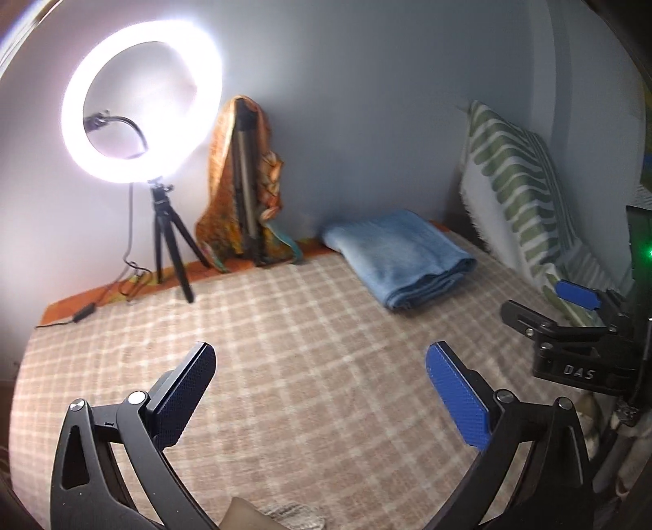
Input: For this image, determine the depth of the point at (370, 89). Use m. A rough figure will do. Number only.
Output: 0.39
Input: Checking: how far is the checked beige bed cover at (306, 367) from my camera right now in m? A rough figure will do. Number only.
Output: 0.31
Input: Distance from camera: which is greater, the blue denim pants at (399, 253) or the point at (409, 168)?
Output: point at (409, 168)
